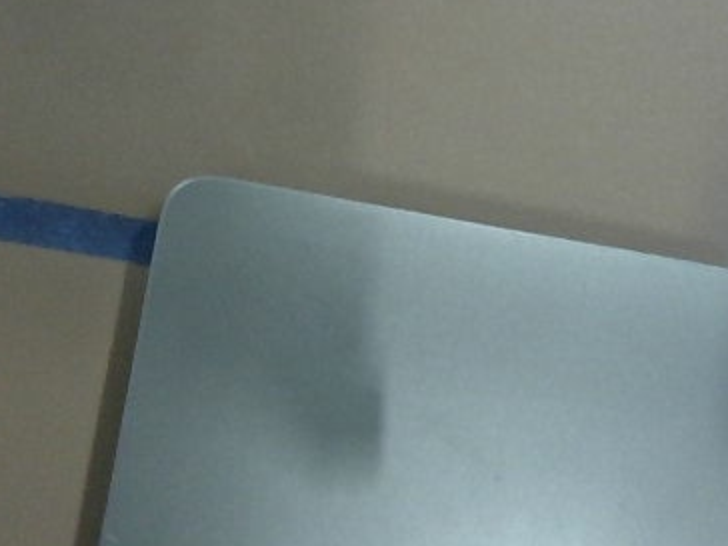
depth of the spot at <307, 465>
0.213 m

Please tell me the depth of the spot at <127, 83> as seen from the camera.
0.209 m

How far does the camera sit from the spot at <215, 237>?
0.206 m

